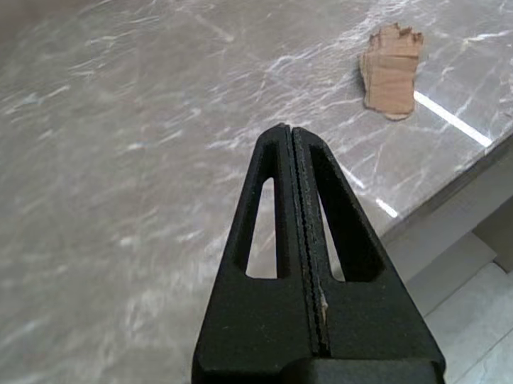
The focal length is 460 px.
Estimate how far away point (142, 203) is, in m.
0.379
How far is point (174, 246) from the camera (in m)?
0.351
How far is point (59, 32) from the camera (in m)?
0.554
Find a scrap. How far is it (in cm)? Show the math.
Location: (392, 69)
Edges: (359, 67), (416, 74)
Apparent size = sqrt((416 - 359)^2 + (74 - 67)^2) = 57 px
Physical size: about 5.1 cm
Distance = focal length * physical size / apparent size = 460 * 5.1 / 57 = 41.2 cm
